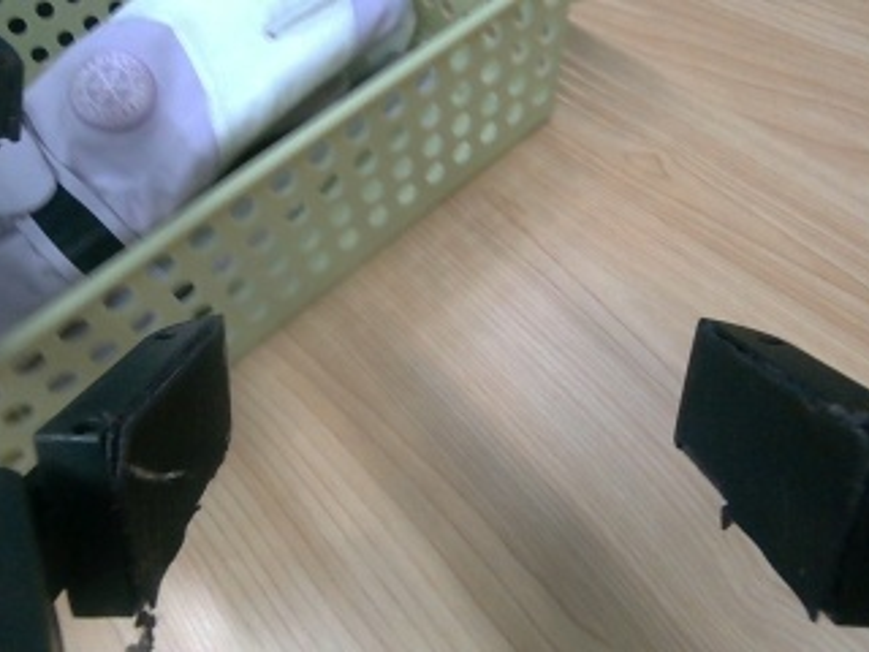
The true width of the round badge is 3.1 centimeters.
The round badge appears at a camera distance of 21.4 centimeters.
